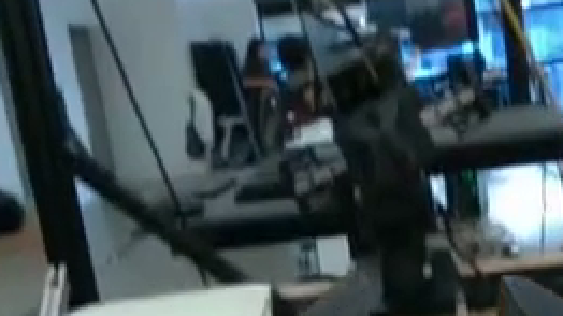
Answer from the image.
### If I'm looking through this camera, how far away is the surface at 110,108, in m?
Roughly 5.298 m from the viewpoint.

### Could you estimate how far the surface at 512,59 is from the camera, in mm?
The surface at 512,59 sits about 1532 mm away.

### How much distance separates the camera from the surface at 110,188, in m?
Close to 0.764 m.

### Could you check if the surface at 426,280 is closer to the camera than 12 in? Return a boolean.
false

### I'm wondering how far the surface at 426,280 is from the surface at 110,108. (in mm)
Straight line: 4789 mm.

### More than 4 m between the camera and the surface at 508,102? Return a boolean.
false

